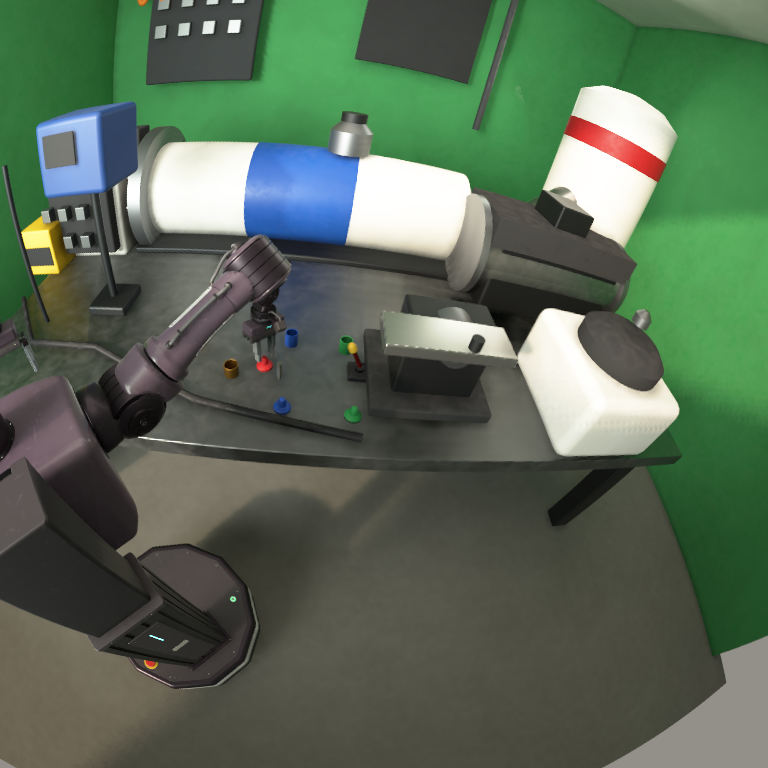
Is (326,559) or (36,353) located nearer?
(36,353)

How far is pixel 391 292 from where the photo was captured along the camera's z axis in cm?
147.7

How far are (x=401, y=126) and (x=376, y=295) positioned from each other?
7.129 feet

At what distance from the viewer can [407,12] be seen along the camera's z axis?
1.819 meters

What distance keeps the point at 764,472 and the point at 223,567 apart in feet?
8.551

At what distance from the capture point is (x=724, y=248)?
1560 millimetres

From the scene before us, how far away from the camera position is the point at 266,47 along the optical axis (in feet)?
6.623

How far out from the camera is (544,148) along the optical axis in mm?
2781

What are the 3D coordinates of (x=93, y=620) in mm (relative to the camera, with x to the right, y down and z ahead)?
(-424, 345, 359)

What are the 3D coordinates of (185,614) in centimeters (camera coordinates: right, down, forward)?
(-39.4, 45.8, 58.2)

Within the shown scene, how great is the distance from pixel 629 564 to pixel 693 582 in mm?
599

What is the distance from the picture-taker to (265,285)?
1.818 feet

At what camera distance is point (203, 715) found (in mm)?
881

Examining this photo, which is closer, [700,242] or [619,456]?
[619,456]

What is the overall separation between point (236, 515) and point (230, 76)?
9.717 ft

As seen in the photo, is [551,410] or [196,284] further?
[196,284]

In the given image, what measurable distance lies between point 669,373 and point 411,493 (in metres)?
1.926

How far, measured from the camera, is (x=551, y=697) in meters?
1.124

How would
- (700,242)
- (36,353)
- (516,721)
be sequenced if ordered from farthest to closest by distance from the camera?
(700,242) > (516,721) > (36,353)

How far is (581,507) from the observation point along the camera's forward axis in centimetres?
160.1

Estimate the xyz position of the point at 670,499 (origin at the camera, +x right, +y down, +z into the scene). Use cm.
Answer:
(189.4, 76.4, 192.1)

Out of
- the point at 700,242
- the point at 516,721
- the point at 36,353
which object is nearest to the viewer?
the point at 36,353

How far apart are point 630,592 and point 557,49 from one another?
398.8cm
